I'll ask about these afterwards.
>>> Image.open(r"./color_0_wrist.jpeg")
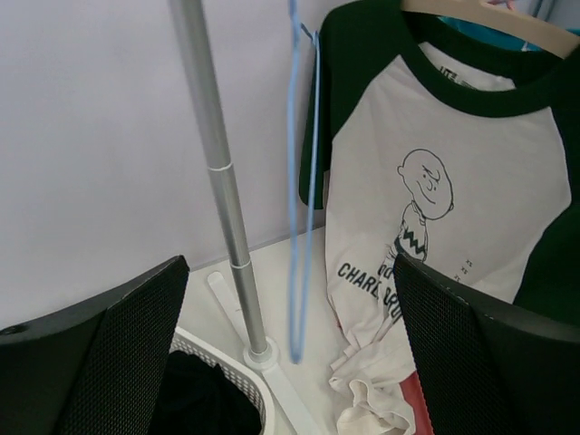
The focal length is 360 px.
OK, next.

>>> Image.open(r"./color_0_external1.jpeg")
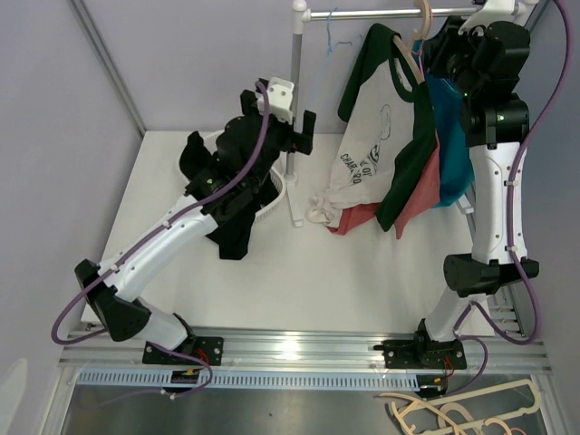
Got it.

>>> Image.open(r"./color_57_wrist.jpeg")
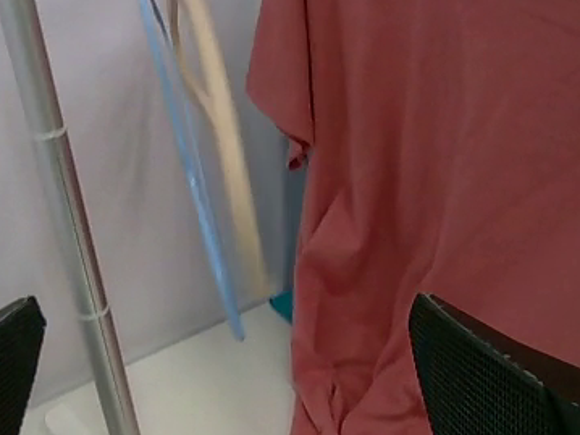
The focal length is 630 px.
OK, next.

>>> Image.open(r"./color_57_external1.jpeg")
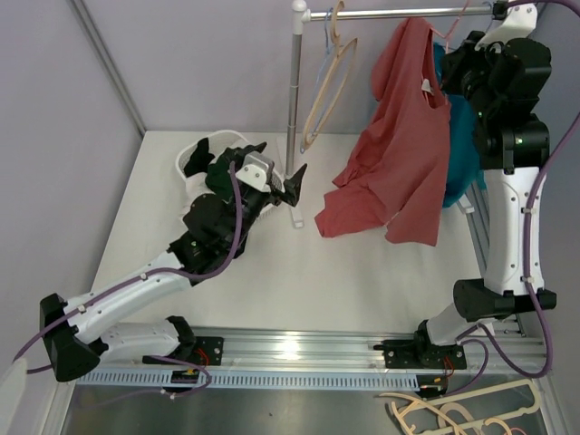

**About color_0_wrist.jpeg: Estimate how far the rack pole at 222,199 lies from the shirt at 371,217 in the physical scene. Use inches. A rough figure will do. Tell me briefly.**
distance from the shirt at 371,217 to the rack pole at 222,199 is roughly 13 in

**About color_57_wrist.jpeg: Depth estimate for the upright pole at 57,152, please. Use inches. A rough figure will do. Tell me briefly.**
The camera sees the upright pole at 57,152 at a depth of 14 in.

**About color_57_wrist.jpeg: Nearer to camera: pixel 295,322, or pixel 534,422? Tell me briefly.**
Out of pixel 295,322 and pixel 534,422, closest to the camera is pixel 534,422.

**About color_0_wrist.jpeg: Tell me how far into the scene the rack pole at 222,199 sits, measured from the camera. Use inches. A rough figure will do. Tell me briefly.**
Measured from the camera, the rack pole at 222,199 is 12 in away.

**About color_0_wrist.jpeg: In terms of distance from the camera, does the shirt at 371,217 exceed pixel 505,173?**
Yes.

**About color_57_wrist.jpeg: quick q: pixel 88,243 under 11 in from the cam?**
No.

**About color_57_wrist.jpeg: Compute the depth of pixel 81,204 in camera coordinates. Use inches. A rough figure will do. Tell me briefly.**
The camera sees pixel 81,204 at a depth of 15 in.

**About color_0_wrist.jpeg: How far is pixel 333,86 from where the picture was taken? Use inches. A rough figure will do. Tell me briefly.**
Pixel 333,86 lies at roughly 20 in from the camera.

